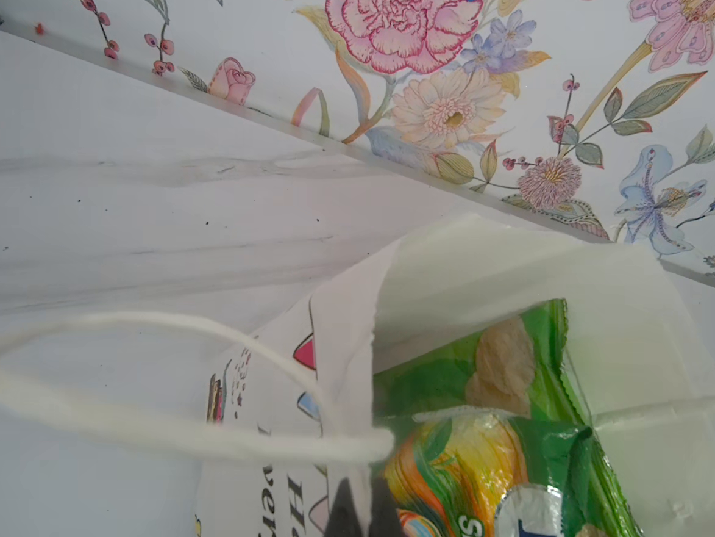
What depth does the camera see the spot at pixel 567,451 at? about 15.8 cm
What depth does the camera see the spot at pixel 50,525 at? about 27.6 cm
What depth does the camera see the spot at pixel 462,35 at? about 45.1 cm
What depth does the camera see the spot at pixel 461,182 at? about 60.4 cm
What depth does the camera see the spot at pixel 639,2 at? about 40.9 cm
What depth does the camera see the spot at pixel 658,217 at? about 62.8 cm
